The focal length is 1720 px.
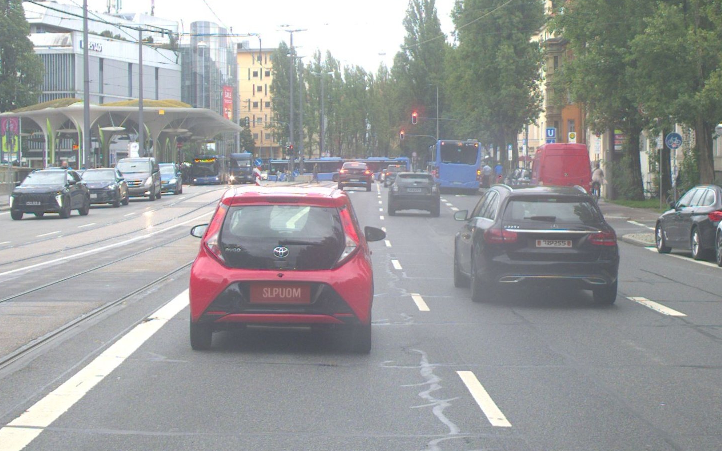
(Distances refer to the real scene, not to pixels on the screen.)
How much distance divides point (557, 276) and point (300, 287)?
6132 millimetres

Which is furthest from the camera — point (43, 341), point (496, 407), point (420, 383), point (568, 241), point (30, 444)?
point (568, 241)

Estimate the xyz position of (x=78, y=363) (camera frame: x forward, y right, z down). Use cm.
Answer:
(1389, -228, 111)

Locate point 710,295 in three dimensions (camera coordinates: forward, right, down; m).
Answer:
(23.39, 4.76, 0.95)

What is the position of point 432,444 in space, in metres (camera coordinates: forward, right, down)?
(10.02, 0.42, 1.27)

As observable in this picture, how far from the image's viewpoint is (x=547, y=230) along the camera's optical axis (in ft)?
66.6

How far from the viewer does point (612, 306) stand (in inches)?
830

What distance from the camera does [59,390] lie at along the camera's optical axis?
11991 millimetres

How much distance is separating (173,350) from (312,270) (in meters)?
1.53

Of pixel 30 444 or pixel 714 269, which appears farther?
pixel 714 269

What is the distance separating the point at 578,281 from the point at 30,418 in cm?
1011

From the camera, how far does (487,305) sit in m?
21.1

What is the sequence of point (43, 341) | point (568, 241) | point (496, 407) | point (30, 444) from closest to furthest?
point (30, 444) → point (496, 407) → point (43, 341) → point (568, 241)

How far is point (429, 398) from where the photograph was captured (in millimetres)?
12349

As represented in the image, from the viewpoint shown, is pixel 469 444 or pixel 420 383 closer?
pixel 469 444

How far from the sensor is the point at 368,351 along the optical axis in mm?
14618

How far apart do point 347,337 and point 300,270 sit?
2.66ft

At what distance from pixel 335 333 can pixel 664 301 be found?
8.81 metres

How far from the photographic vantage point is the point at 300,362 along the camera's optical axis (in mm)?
14530

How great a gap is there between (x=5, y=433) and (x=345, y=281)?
15.8 ft

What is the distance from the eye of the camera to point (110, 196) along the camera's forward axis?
67.2 m

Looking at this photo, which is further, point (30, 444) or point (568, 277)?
point (568, 277)

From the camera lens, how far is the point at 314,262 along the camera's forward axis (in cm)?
1437
